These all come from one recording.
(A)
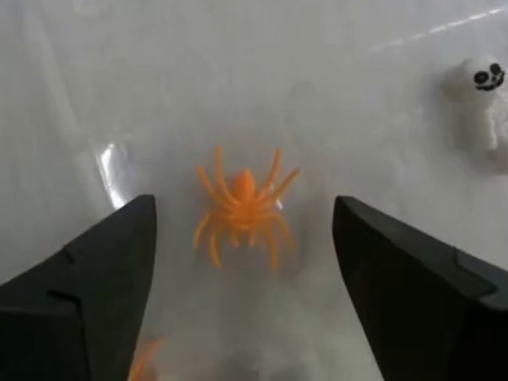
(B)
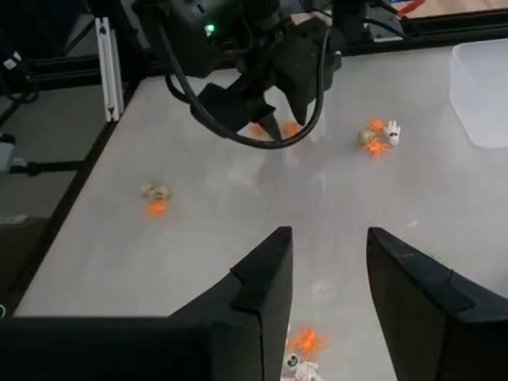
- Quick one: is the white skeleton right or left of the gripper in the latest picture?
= right
